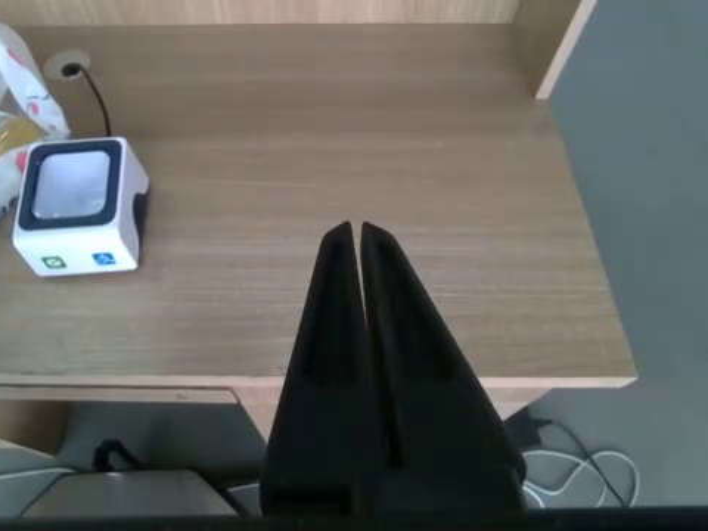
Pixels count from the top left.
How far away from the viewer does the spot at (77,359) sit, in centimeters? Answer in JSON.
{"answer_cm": 38.2}
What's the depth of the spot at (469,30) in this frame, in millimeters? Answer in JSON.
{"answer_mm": 642}
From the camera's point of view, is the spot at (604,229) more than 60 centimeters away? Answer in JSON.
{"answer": true}
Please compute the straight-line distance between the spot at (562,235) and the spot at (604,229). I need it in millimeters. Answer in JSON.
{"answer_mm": 1085}
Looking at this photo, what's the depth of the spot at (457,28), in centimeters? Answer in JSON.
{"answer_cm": 64.2}
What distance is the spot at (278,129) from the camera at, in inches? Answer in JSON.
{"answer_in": 21.0}
